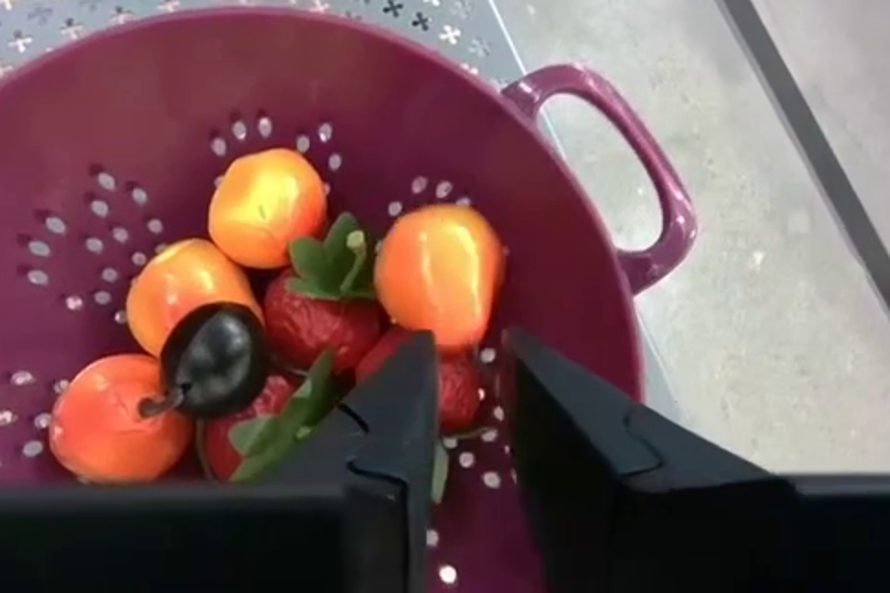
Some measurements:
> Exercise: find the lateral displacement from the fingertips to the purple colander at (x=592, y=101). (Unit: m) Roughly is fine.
0.03 m right
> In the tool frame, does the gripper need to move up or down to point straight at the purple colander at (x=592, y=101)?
up
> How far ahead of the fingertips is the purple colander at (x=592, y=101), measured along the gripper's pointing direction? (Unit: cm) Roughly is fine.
4 cm
